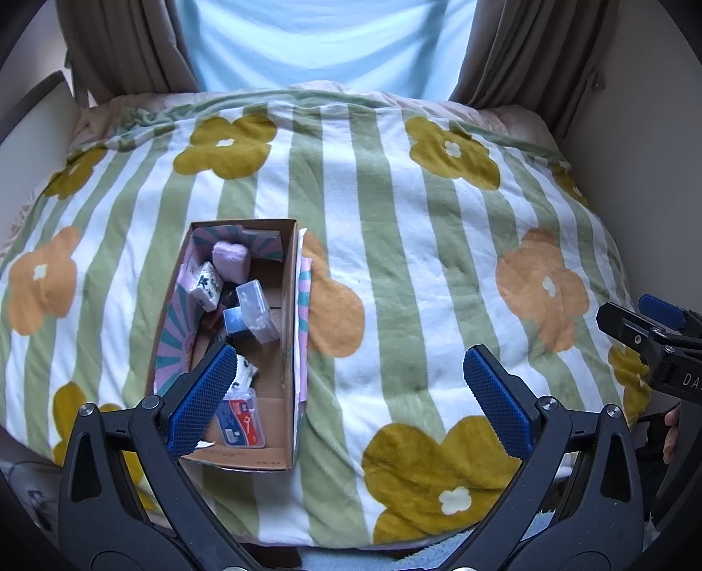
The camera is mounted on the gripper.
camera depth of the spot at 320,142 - 22.5in
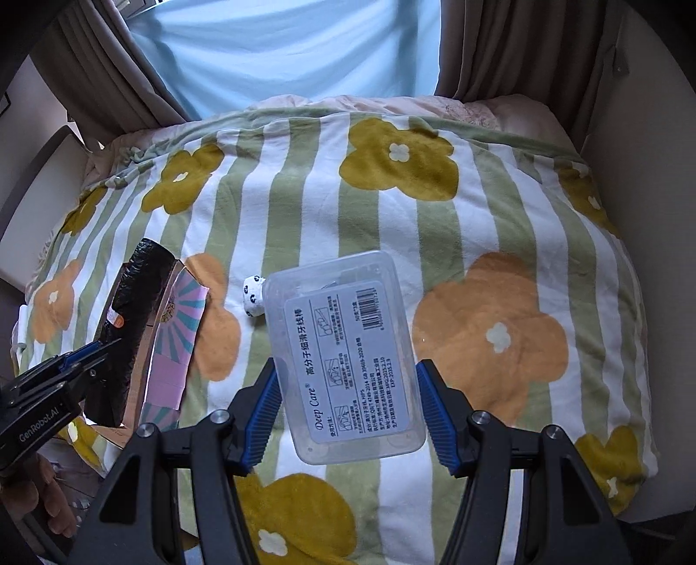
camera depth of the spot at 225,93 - 28.8in
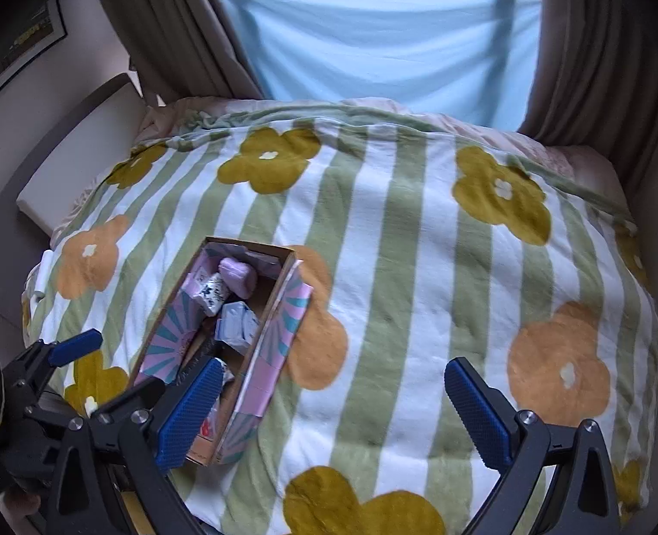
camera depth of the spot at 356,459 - 11.4in
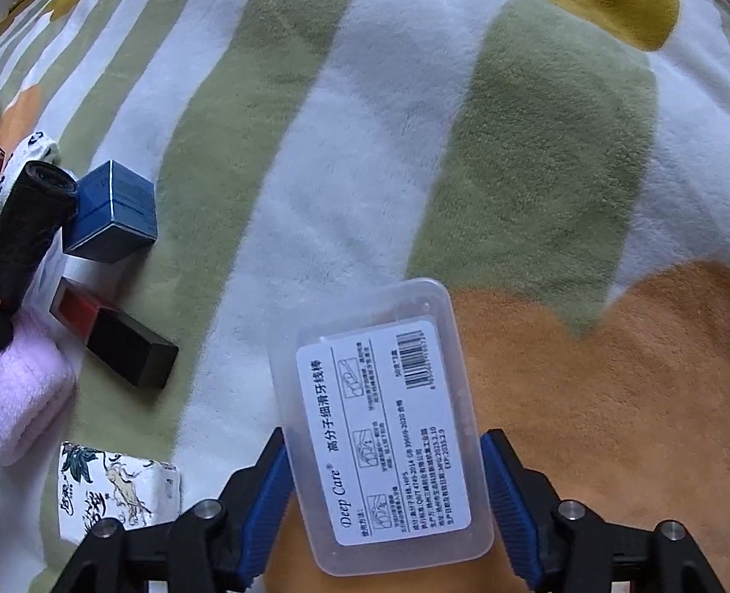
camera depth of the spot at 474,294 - 4.5in
